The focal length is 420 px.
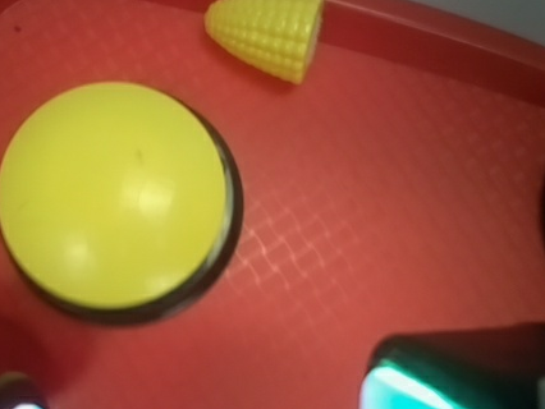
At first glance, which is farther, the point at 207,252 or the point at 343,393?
the point at 343,393

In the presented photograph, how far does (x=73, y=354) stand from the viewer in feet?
0.462

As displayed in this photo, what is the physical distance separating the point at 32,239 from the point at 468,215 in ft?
0.537

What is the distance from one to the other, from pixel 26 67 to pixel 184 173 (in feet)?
0.292

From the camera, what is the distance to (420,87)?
187 millimetres

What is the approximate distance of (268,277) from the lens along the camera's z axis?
0.160 metres

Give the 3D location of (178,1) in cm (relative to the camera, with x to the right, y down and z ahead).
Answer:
(-3.7, -8.1, 17.0)

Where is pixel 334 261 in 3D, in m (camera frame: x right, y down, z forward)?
(0.024, 0.022, 0.166)

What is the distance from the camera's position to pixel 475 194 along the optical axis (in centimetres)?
18.3

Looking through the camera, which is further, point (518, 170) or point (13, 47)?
point (518, 170)

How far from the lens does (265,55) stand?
0.515ft

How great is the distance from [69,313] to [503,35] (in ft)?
0.664

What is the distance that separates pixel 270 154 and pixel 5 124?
10.3 cm

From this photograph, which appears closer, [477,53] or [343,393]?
[343,393]

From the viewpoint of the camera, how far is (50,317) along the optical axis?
14.2cm

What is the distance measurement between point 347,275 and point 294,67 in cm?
7.9

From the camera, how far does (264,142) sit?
16.9 cm

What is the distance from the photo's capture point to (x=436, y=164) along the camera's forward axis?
0.182 m

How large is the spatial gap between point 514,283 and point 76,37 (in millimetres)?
203

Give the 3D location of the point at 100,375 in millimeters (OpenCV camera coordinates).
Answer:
(-62, 62, 142)

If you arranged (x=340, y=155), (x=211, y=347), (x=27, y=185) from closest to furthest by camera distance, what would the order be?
(x=27, y=185), (x=211, y=347), (x=340, y=155)

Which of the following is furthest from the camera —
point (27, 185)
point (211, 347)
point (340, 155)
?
point (340, 155)

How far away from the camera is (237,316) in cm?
15.5
